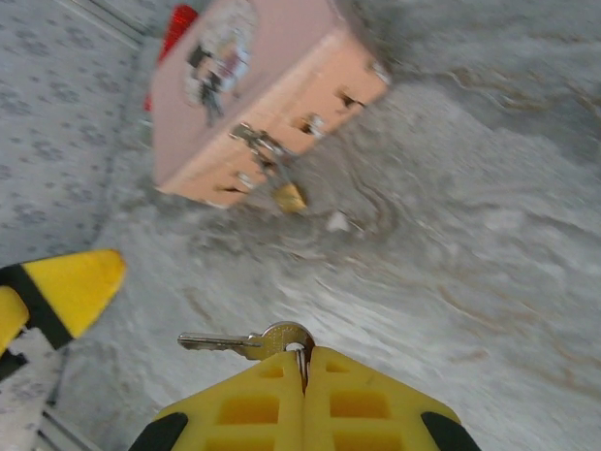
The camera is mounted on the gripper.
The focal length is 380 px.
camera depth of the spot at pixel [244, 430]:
2.3 inches.
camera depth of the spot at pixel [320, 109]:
13.2 inches.
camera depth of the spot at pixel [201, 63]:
15.3 inches.
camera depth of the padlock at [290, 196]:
14.0 inches.
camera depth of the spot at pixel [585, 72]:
9.4 inches.
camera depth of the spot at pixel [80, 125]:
27.1 inches.
